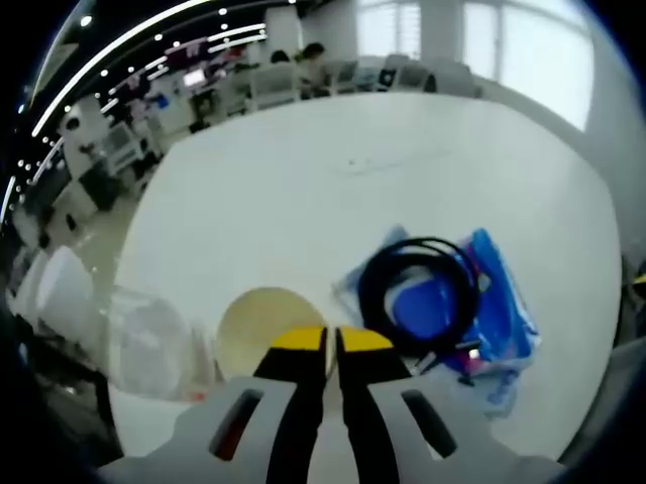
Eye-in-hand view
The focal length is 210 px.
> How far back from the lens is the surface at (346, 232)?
Approximately 26.4 cm.
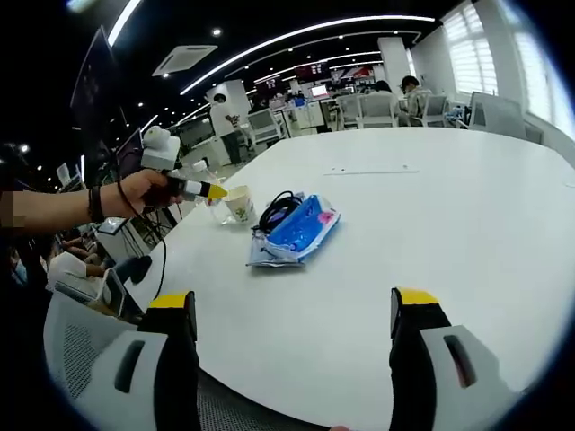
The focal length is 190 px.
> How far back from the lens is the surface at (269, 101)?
Approximately 319.6 cm.
